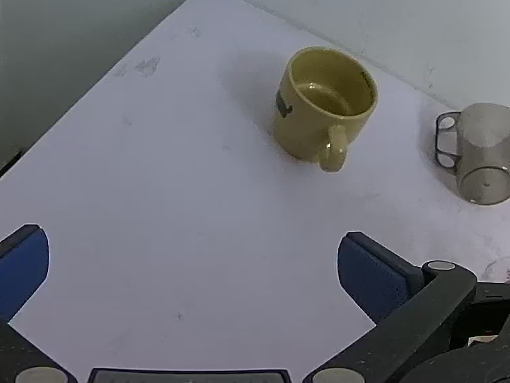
The width across the pale yellow mug at (319, 130) works out to 8 centimetres.
